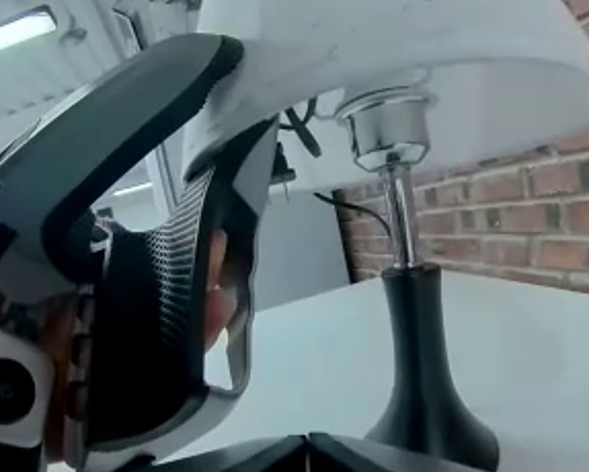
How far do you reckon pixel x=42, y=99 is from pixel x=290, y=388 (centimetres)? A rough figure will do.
416

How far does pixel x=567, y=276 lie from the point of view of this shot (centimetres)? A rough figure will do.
38

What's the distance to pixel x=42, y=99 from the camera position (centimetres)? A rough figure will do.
286

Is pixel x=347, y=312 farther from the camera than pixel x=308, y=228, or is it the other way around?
pixel x=308, y=228

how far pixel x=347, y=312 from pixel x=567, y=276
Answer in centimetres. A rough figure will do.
37

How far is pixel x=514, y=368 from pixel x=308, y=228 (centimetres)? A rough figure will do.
80

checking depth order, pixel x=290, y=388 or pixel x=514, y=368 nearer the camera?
pixel x=514, y=368

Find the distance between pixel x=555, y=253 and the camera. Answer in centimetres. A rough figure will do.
40

